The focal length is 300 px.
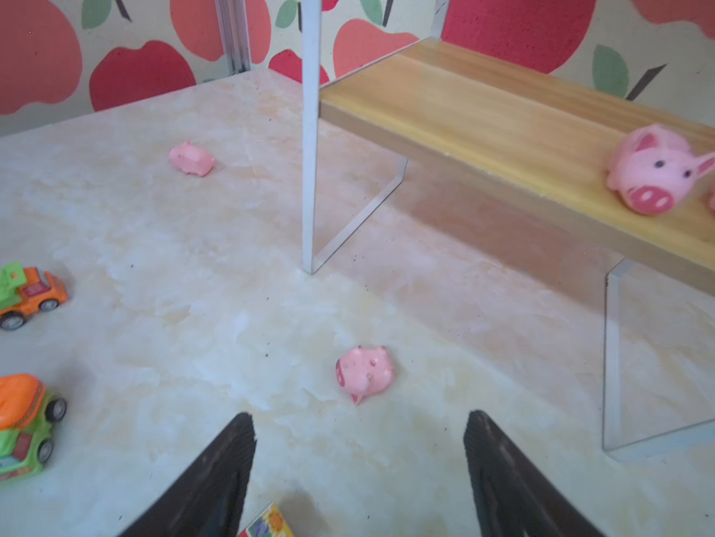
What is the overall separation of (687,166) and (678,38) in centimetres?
31.5

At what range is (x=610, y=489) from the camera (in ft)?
0.718

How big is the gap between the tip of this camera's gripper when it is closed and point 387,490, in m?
0.141

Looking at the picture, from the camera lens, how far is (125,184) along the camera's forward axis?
1.148 ft

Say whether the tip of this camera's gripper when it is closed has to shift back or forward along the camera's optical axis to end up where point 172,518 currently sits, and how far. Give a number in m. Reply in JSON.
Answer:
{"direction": "back", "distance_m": 0.037}

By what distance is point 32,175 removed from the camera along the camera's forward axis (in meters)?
0.339

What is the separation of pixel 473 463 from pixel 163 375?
0.227 metres

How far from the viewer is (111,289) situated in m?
0.267

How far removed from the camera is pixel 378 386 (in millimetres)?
223

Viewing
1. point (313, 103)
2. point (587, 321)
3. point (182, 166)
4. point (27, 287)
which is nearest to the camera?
point (313, 103)

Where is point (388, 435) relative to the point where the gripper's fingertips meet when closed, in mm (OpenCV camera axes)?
(23, 66, 127)

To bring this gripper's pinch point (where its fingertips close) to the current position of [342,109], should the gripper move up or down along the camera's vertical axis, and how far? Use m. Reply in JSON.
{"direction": "up", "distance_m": 0.136}

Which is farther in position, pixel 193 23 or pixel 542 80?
pixel 193 23

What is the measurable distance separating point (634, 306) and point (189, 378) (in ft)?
1.450

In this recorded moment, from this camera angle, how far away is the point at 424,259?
33.4 centimetres

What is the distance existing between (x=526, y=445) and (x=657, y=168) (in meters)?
0.193

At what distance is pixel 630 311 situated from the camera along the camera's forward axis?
1.061 feet

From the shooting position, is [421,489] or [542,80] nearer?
[421,489]

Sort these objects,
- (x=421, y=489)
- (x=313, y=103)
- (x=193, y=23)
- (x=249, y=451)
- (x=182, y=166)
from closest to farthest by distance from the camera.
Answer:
1. (x=249, y=451)
2. (x=313, y=103)
3. (x=421, y=489)
4. (x=182, y=166)
5. (x=193, y=23)

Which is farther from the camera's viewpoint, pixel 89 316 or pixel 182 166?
pixel 182 166

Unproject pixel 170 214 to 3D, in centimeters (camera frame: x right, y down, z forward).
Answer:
(-20.5, -5.6, 33.0)

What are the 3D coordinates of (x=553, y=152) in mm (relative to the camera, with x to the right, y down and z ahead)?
(115, -64, 173)

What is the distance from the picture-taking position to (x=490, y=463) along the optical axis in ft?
0.263

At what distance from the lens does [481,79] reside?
0.238 m

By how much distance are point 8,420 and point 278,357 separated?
0.152m

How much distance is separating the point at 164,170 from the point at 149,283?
0.170 metres

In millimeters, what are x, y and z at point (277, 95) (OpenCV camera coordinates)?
(-148, -300, 544)
